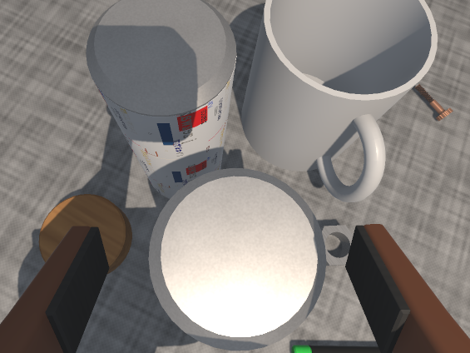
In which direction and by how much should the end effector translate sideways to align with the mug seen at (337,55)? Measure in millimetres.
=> Right: 80 millimetres
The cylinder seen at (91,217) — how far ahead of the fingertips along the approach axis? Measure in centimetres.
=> 10.0 centimetres
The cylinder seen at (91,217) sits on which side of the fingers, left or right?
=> Left
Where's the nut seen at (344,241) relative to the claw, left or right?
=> Right
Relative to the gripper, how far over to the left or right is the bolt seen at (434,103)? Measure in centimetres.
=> Right: 16.5 centimetres
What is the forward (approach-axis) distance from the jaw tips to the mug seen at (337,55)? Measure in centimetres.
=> 18.3 centimetres
